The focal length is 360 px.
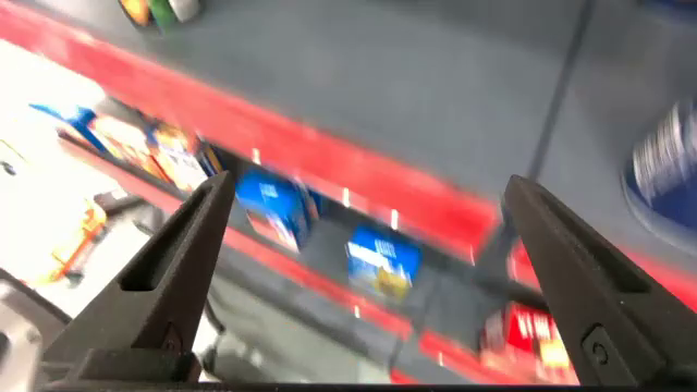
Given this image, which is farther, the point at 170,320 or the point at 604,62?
the point at 604,62

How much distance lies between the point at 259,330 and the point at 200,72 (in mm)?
840

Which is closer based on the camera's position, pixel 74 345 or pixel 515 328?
pixel 74 345

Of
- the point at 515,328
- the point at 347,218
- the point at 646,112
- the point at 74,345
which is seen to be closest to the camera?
the point at 74,345

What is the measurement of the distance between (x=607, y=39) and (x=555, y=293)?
263mm

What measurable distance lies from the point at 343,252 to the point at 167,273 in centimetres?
52.1

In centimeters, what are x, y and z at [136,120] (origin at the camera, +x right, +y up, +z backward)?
(-36.2, 12.8, -61.4)

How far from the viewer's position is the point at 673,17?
0.270 metres

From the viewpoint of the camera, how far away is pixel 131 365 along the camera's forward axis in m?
0.061

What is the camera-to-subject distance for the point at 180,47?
11.19 inches

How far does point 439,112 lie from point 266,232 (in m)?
0.408

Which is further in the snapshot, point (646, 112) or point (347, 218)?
point (347, 218)

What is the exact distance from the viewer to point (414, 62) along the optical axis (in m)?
0.266

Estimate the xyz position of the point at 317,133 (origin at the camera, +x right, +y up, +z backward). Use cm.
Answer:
(-2.0, 4.1, -24.2)

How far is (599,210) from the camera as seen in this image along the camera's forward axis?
8.01 inches

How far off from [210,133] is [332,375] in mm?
794

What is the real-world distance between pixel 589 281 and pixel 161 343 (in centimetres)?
9.5

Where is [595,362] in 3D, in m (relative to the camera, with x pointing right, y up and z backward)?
(0.056, -0.038, -0.080)

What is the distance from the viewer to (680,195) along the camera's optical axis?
0.175m

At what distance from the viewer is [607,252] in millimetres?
87

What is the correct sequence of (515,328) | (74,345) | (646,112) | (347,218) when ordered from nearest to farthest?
(74,345)
(646,112)
(515,328)
(347,218)

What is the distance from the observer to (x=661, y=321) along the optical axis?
0.230ft

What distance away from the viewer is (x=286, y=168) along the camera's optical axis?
26.4 cm
